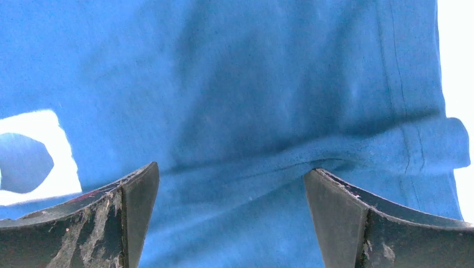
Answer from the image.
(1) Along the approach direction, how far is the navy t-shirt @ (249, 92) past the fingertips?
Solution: 0.040 meters
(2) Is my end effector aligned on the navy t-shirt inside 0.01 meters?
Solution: no
